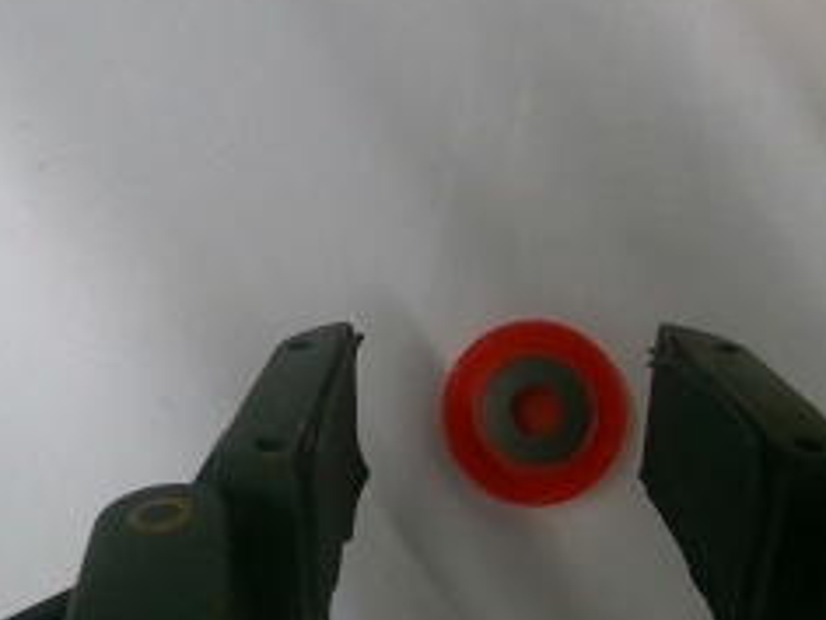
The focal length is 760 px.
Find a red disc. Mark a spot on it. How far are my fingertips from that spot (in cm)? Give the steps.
Where the fingertips would meet: pixel (503, 411), depth ~ 11.2 cm
Red disc: pixel (533, 481), depth ~ 12.0 cm
Forward = object depth - fingertip depth = 12.0 - 11.2 = 0.8 cm
Right of the fingertips ~ 0.5 cm
Down from the fingertips ~ 1.1 cm
Total distance = sqrt(forward**2 + right**2 + down**2) = sqrt(0.8**2 + 0.5**2 + 1.1**2) = 1.4 cm
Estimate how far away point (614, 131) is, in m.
0.134
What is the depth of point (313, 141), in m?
0.131
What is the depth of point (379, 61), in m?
0.133
